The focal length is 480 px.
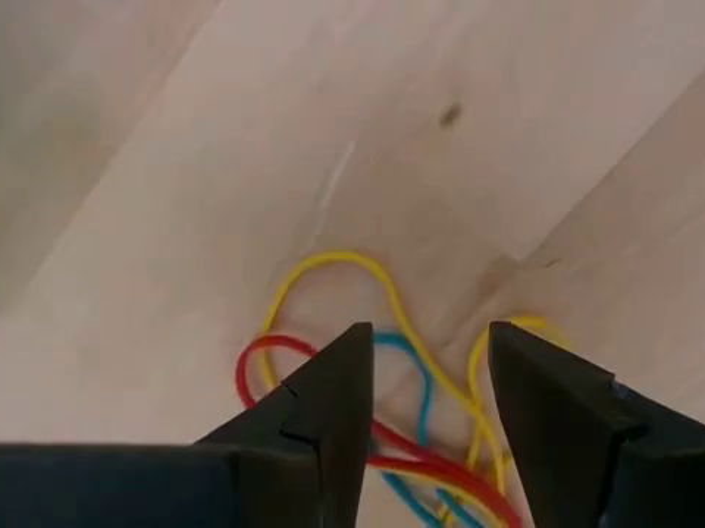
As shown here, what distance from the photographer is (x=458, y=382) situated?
12.4cm

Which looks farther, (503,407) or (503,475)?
(503,475)

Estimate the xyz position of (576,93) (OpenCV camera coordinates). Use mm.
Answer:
(51, -39, 105)

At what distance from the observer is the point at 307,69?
108 millimetres

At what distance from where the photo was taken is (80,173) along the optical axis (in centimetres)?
11.8

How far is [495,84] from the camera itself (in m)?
0.106

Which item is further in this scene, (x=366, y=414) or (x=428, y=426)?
(x=428, y=426)

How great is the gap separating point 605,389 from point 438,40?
8.0cm

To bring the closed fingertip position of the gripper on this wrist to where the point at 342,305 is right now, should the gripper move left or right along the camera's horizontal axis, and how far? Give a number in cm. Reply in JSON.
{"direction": "left", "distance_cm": 2.0}

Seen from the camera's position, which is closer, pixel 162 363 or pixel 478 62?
pixel 478 62

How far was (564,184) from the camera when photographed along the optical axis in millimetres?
110

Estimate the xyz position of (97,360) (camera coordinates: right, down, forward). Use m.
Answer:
(-0.067, 0.026, 0.130)

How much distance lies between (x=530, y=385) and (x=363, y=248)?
0.174ft

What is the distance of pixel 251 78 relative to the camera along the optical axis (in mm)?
109

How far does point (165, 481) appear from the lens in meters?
0.036

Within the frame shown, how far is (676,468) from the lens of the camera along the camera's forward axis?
46 millimetres

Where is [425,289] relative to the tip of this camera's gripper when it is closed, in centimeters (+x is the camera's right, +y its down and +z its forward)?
(0.1, -1.4, 1.0)

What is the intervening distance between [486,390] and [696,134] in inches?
3.16

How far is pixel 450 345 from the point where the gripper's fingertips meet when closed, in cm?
1.6

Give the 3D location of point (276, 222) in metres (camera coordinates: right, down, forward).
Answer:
(-0.018, -0.010, 0.117)

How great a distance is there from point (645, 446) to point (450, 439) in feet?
0.264

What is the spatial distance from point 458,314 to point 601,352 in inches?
1.55

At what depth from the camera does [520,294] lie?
4.61 inches

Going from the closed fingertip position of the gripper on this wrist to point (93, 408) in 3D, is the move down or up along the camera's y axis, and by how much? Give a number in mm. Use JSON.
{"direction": "down", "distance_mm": 19}

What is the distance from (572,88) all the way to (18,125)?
12.8 cm
